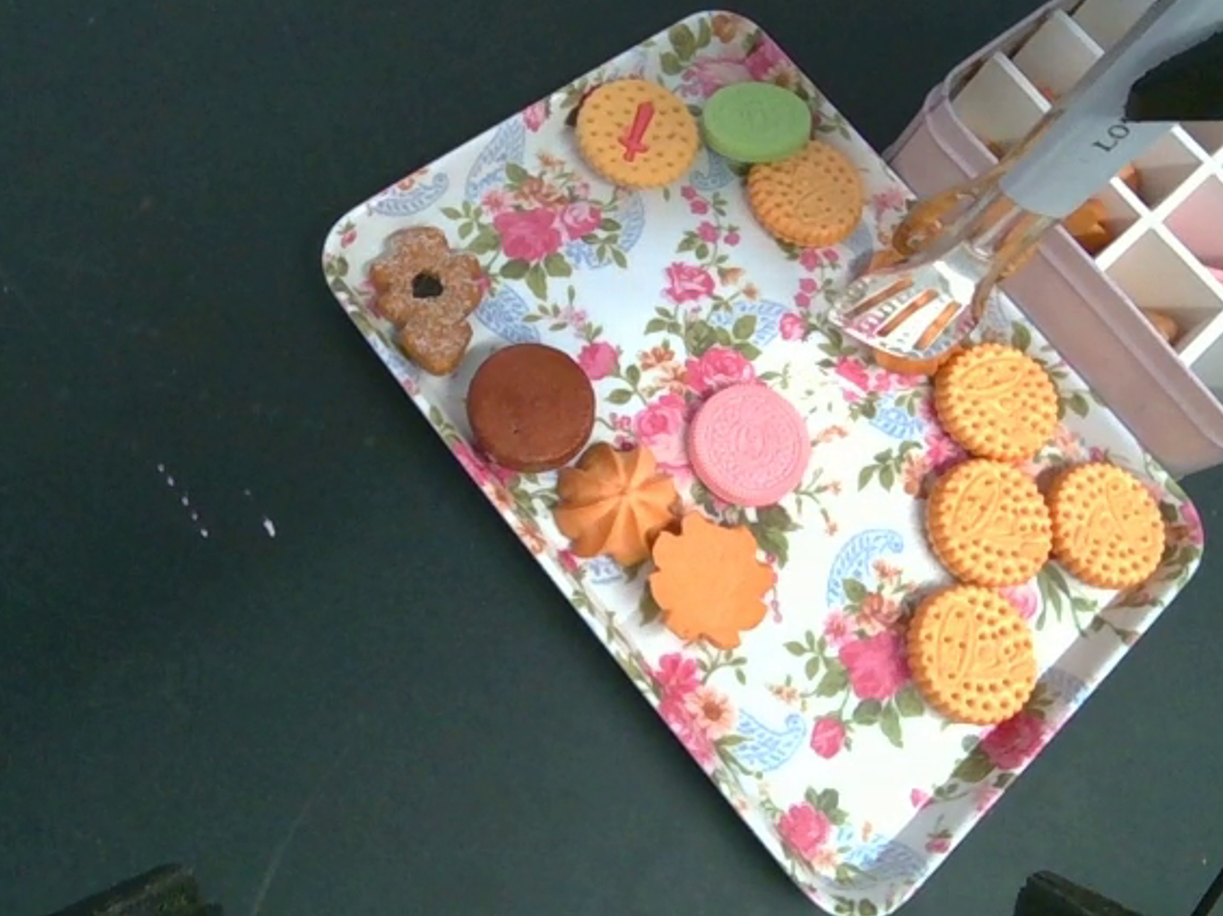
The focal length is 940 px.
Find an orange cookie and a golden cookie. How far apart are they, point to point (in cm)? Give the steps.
Orange cookie: pixel (973, 664), depth ≈ 32.3 cm
Golden cookie: pixel (986, 508), depth ≈ 34.5 cm
Difference in the image plane ≈ 5.3 cm
Depth difference = 34.5 - 32.3 = 2.2 cm
Distance = sqrt(difference in the image plane^2 + depth difference^2) = sqrt(5.3^2 + 2.2^2) = 5.7 cm
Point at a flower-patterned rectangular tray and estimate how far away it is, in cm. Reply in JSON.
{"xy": [649, 281], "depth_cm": 36.2}
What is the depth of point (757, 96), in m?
0.386
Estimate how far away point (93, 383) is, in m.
0.316
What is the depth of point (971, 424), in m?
0.356
